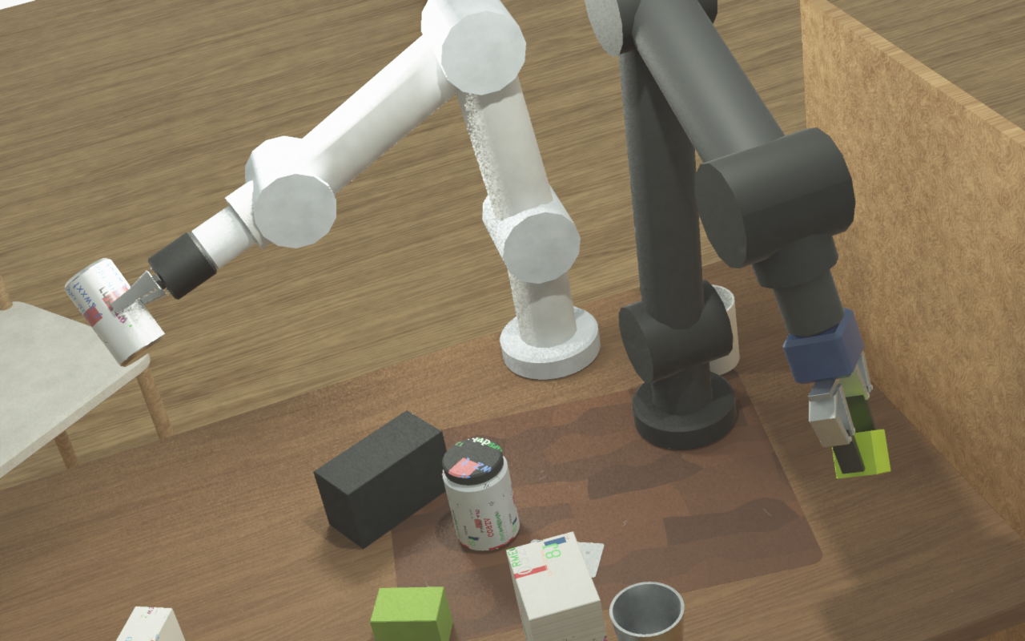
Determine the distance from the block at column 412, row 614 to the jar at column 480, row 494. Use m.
The vector from the block at column 412, row 614 to the jar at column 480, row 494 has a length of 0.16 metres.
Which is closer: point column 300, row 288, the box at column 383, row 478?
Comparing how far point column 300, row 288 and the box at column 383, row 478 are from the camera, the nearer is the box at column 383, row 478.
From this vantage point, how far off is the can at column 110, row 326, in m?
The scene depth at the can at column 110, row 326 is 1.77 metres.
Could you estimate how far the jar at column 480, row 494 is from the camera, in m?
Seen from the camera, the jar at column 480, row 494 lies at a depth of 1.64 metres.
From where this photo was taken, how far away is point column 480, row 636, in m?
The z-distance from the camera to point column 480, row 636 is 1.59 metres.
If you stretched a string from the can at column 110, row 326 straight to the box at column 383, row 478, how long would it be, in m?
The 3D distance between the can at column 110, row 326 and the box at column 383, row 478 comes to 0.38 metres.
